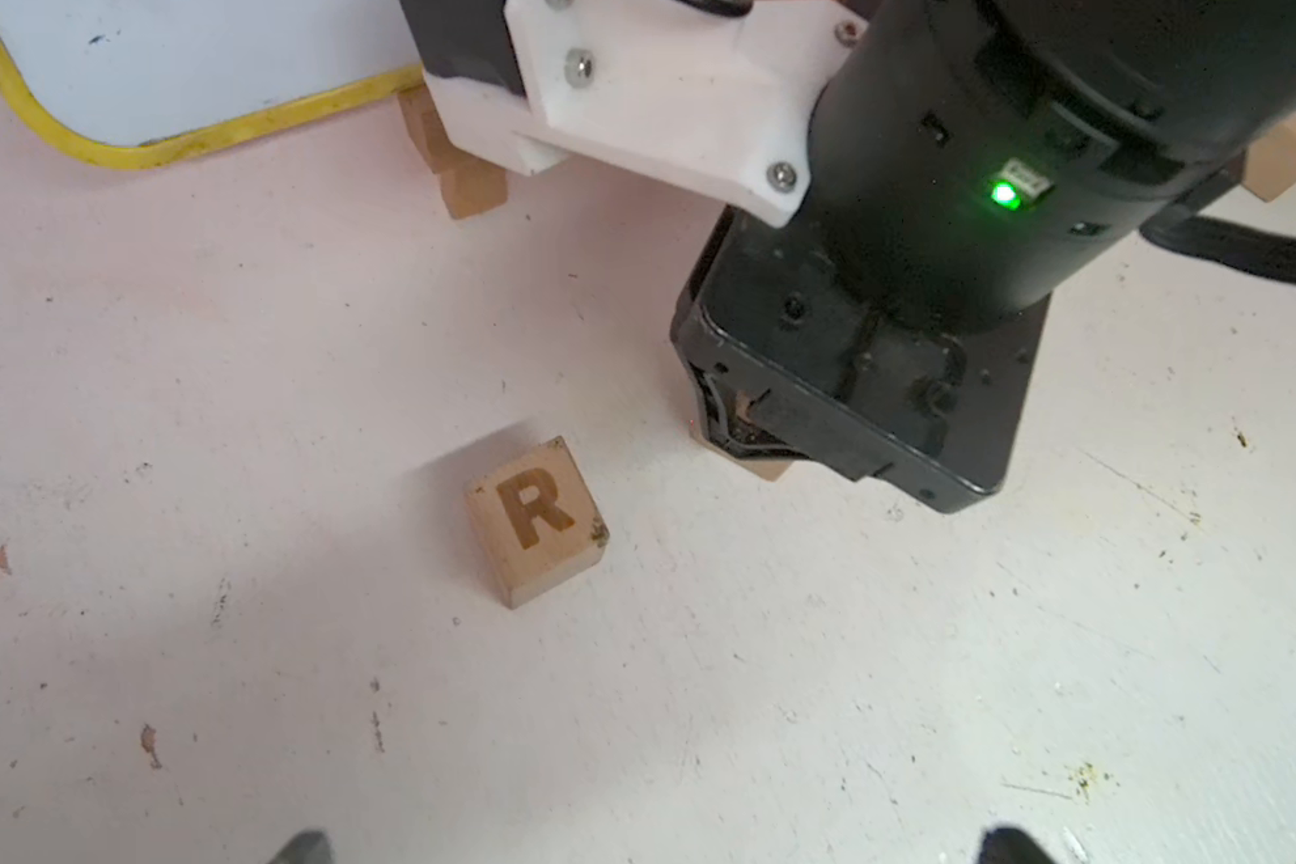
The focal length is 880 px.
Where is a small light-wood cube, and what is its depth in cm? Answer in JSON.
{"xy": [542, 533], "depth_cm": 22.8}
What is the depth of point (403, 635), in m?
0.242
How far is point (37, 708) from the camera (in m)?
0.222
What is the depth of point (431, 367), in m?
0.272
